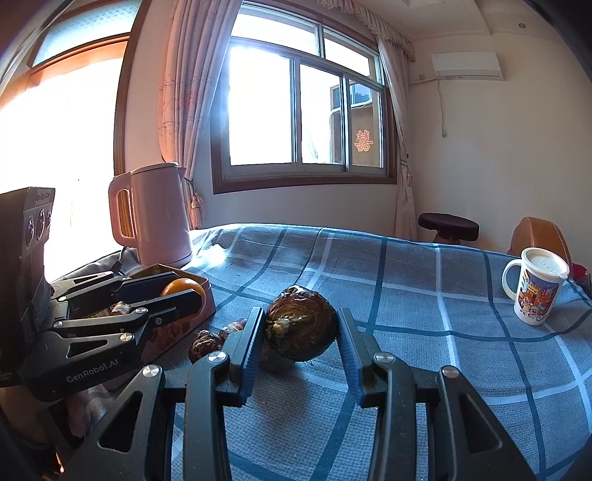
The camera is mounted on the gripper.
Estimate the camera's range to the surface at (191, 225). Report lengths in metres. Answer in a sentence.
The distance between the camera and the surface at (191, 225) comes out to 1.04 metres.
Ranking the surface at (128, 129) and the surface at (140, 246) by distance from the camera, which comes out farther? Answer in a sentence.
Of the surface at (128, 129) and the surface at (140, 246), the one farther from the camera is the surface at (128, 129).
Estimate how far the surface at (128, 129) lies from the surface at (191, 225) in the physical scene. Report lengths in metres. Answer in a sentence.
The Euclidean distance from the surface at (191, 225) to the surface at (128, 129) measures 0.63 metres.
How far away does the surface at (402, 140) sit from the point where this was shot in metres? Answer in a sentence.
From where the picture was taken, the surface at (402, 140) is about 1.91 metres away.
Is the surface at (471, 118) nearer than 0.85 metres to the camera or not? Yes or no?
No.
